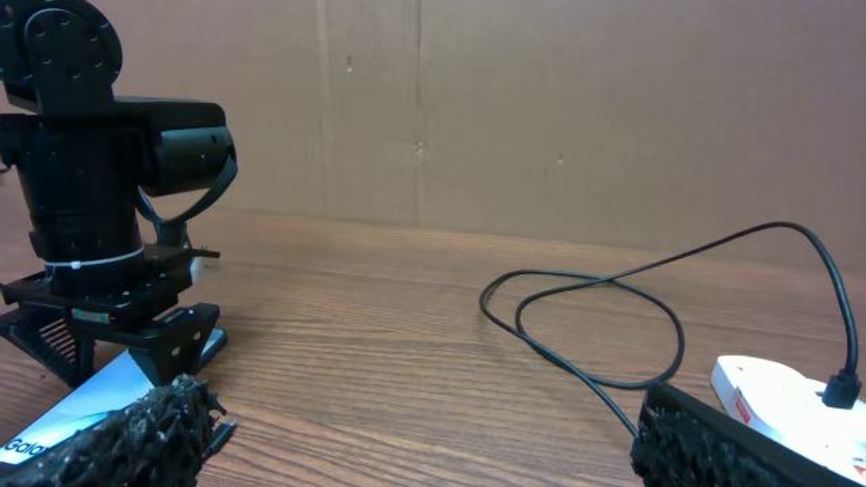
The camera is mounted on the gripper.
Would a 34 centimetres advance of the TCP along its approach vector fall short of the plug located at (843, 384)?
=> No.
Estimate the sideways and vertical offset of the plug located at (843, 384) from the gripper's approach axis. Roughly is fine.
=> Right by 27 centimetres, down by 13 centimetres.
